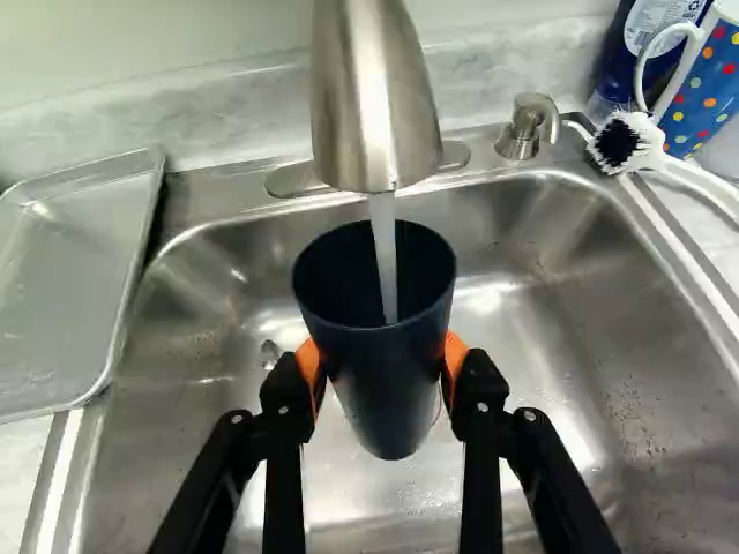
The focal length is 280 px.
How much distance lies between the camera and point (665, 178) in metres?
0.304

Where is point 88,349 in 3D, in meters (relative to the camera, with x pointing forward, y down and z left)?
(0.246, 0.056, 0.268)

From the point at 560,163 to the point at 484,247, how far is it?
140 millimetres

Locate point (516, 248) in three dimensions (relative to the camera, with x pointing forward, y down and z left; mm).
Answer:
(420, -60, -208)

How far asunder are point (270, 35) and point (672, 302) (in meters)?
0.507

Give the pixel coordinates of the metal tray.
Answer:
(58, 290)

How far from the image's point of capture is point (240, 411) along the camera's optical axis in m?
0.122

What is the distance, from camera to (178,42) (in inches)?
11.46

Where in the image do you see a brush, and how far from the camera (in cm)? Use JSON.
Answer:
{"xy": [629, 143], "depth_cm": 28.9}

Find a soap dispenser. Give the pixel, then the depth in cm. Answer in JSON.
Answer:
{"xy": [528, 128], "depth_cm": 32.7}

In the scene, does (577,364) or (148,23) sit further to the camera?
(577,364)

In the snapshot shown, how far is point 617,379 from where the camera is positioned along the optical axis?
33.6cm

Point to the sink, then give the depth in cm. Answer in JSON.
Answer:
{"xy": [554, 335], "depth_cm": 42.0}

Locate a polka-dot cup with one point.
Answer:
(699, 87)

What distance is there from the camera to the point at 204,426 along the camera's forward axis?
0.333m

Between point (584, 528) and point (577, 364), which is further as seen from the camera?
point (577, 364)

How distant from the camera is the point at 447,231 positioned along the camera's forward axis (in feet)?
1.278

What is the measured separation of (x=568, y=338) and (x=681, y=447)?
0.537 feet

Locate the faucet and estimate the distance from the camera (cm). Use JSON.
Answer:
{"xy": [375, 104], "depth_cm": 9.6}

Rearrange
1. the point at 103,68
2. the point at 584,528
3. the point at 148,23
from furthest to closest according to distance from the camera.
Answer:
the point at 103,68 → the point at 148,23 → the point at 584,528

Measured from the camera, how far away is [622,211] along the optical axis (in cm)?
30.5

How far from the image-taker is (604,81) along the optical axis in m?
0.347

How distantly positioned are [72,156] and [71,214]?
0.075 metres
